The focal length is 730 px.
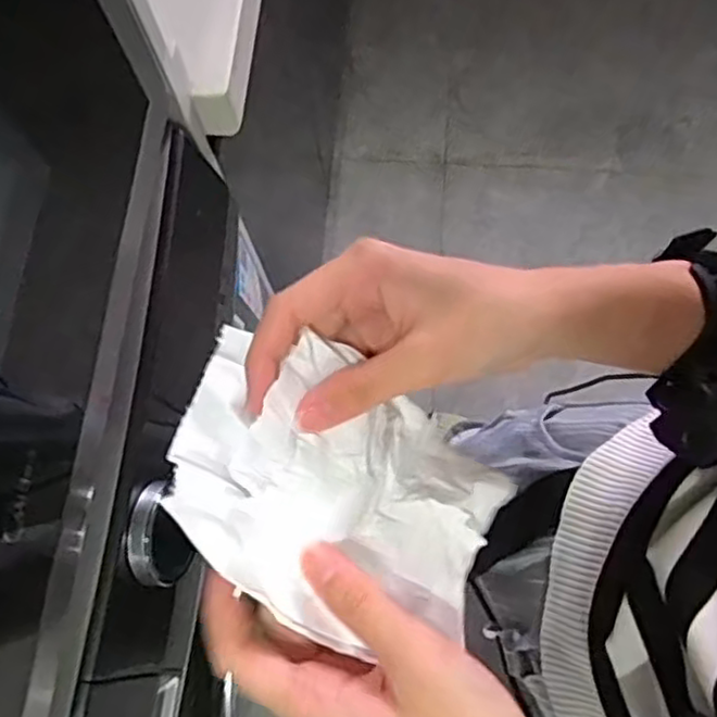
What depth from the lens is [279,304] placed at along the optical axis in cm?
26.2

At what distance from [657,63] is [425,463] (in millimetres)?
1608

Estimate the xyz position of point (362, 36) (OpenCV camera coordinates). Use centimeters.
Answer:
(0.8, -68.9, 157.0)

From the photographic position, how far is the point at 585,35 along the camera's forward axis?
5.339 feet

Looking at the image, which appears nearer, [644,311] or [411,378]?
[411,378]

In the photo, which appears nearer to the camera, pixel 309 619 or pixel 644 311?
pixel 309 619

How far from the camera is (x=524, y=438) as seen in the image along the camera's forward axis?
0.553 meters

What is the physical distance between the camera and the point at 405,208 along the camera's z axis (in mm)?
1432

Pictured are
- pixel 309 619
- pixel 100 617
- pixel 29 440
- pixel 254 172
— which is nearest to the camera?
pixel 309 619

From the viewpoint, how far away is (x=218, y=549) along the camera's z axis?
246mm

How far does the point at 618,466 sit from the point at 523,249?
998 millimetres

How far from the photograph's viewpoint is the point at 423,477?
293mm

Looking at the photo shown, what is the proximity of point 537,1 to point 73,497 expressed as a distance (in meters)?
1.604

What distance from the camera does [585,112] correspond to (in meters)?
1.552

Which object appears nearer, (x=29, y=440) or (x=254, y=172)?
(x=29, y=440)

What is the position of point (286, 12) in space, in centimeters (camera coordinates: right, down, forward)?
(-14.7, -70.2, 149.0)

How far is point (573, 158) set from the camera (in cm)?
148.4

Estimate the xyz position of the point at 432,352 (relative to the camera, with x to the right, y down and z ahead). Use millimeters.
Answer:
(27, -2, 262)

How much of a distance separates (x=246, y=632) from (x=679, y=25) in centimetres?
175.9

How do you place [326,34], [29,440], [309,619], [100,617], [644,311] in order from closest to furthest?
[309,619], [644,311], [100,617], [29,440], [326,34]

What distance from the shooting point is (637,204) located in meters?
1.386

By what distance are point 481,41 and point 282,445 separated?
1.570 metres

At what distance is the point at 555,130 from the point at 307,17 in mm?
562
